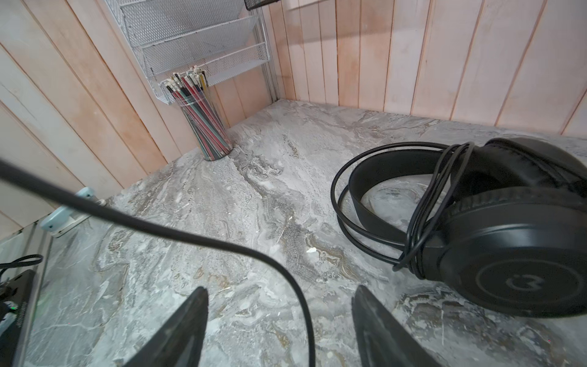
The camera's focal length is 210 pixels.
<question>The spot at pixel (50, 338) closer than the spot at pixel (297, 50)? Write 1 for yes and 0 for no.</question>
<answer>1</answer>
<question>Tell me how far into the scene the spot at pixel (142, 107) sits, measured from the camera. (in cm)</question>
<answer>58 cm</answer>
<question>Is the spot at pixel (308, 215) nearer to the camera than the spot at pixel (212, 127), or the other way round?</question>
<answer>The spot at pixel (308, 215)</answer>
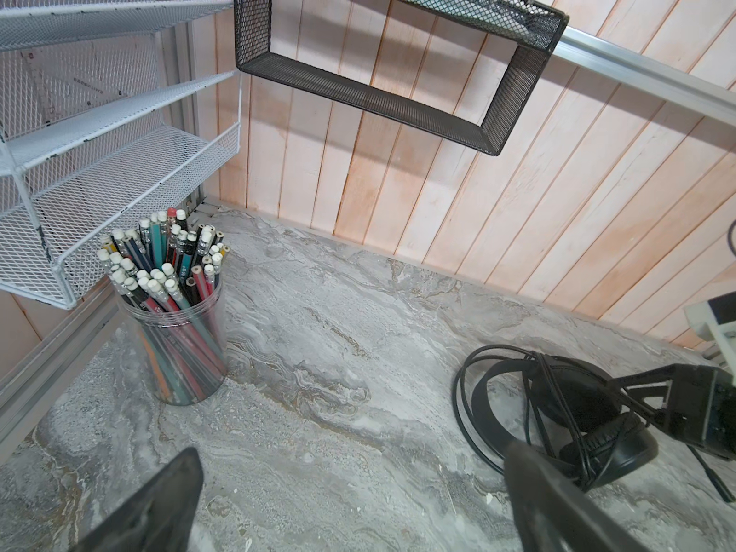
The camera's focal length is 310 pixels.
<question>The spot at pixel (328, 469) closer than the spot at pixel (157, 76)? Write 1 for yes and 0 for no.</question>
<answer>1</answer>
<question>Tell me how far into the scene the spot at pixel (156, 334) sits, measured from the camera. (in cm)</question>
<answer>26 cm</answer>
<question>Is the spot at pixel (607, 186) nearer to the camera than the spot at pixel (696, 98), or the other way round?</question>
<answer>The spot at pixel (696, 98)</answer>
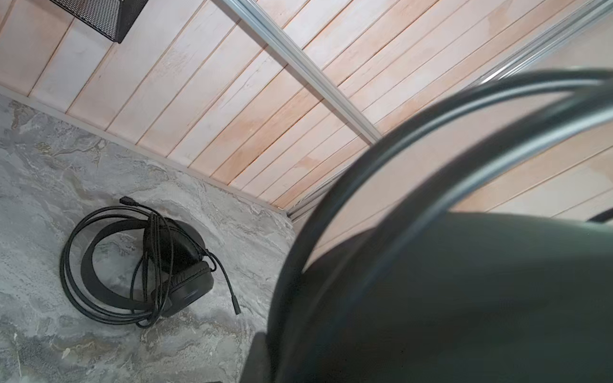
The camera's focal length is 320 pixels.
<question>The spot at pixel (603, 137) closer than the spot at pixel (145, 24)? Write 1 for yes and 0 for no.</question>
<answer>0</answer>
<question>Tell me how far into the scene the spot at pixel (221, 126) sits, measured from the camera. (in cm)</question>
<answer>74 cm</answer>
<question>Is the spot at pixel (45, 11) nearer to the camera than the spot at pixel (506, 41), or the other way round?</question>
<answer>The spot at pixel (45, 11)</answer>
